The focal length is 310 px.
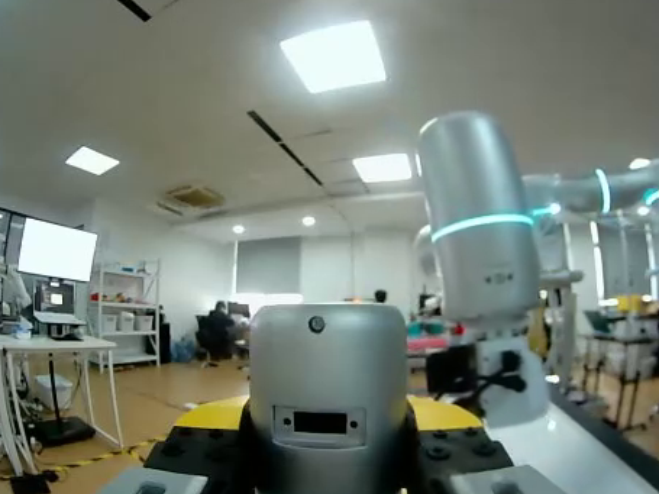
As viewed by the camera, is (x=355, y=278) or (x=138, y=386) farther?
(x=355, y=278)

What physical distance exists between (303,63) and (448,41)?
990mm

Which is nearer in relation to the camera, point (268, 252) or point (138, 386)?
point (138, 386)

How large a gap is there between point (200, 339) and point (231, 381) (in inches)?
60.49

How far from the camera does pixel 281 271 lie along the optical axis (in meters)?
5.476

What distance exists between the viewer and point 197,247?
5.439 metres

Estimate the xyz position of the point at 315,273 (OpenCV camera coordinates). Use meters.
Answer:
(-0.251, 0.452, 5.310)

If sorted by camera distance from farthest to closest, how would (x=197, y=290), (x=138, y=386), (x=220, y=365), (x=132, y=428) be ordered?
(x=197, y=290)
(x=220, y=365)
(x=138, y=386)
(x=132, y=428)

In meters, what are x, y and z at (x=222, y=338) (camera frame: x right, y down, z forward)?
(-1.881, 1.573, 4.972)

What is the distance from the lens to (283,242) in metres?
5.597

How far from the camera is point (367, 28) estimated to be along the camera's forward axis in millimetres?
1515

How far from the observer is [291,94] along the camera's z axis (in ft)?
7.423

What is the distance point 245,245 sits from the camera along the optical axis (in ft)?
19.005

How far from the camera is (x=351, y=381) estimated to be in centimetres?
7.5

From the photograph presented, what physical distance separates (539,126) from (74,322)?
413.7 centimetres

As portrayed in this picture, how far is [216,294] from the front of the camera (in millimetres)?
5587

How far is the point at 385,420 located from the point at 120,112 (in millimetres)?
3080

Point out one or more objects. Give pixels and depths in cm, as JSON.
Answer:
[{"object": "probe", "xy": [328, 417], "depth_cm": 7.2}]
